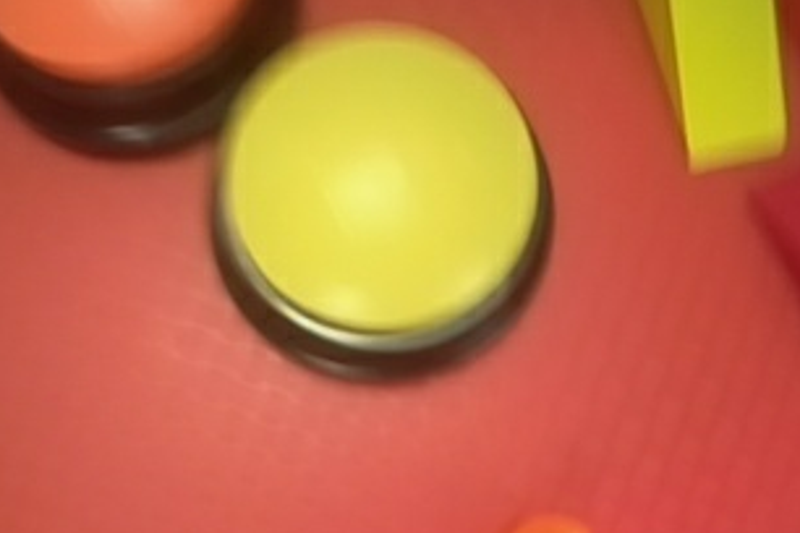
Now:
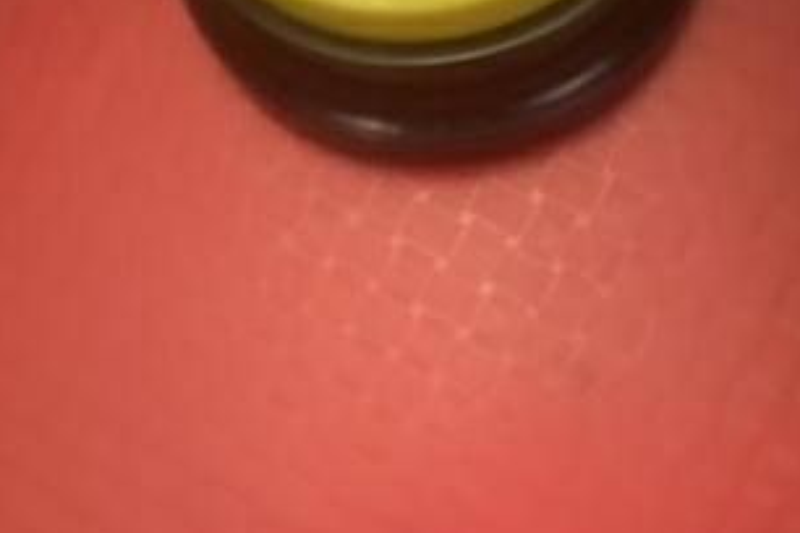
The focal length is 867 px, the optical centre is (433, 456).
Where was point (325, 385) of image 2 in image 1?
[353, 527]
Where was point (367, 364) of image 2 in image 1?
[377, 510]
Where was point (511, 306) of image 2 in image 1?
[459, 461]
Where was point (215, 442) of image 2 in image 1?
out of view
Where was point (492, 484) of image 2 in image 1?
out of view
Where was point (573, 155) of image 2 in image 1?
[481, 364]
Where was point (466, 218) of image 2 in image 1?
[423, 411]
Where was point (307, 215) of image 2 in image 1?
[323, 422]
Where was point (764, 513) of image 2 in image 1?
out of view
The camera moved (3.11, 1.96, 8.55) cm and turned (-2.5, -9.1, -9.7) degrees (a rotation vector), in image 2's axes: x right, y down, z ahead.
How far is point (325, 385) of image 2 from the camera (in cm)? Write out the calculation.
In image 1: (353, 527)
Lens distortion: small
Without the rotation = (353, 527) rotated by (2.5, 9.1, 9.7) degrees = (483, 486)
Shift in x = 483 − 325 = 158 px
Pixels from centre = 483 − 433 = 50 px
Depth = (focal length × move right − pixels from centre × move ahead) ÷ shift = (867 × 3.11 − 50 × 8.55) ÷ 158 = (2696.37 − 427.5) ÷ 158 = 2268.87 ÷ 158 = 14.4 cm
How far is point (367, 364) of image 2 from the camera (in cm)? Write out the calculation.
In image 1: (377, 510)
Lens distortion: small
Without the rotation = (377, 510) rotated by (2.5, 9.1, 9.7) degrees = (509, 474)
Shift in x = 509 − 367 = 142 px
Pixels from centre = 509 − 433 = 76 px
Depth = (focal length × move right − pixels from centre × move ahead) ÷ shift = (867 × 3.11 − 76 × 8.55) ÷ 142 = (2696.37 − 649.8) ÷ 142 = 2046.57 ÷ 142 = 14.4 cm
